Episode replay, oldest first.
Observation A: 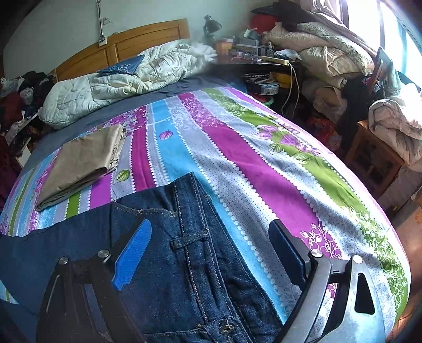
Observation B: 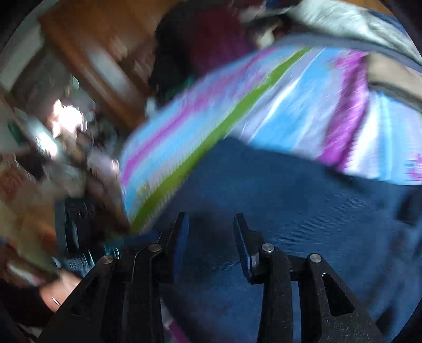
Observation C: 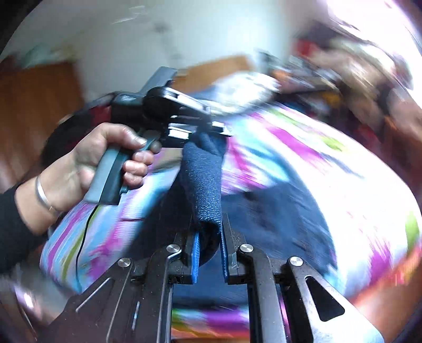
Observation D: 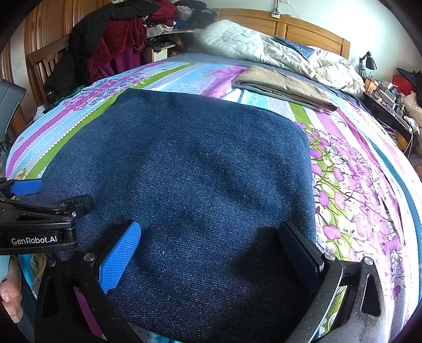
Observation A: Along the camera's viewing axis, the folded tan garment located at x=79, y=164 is 33 centimeters out.
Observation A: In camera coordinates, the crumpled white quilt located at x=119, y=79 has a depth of 79 centimeters.
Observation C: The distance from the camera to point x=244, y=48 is 146 centimeters.
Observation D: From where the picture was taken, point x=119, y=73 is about 76 centimeters away.
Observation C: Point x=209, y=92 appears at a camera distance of 141 centimeters.
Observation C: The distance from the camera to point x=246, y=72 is 147 centimeters.
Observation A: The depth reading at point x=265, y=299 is 13 centimeters.
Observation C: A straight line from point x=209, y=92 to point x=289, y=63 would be 101 centimeters long.
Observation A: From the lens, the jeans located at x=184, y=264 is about 17 centimeters away.
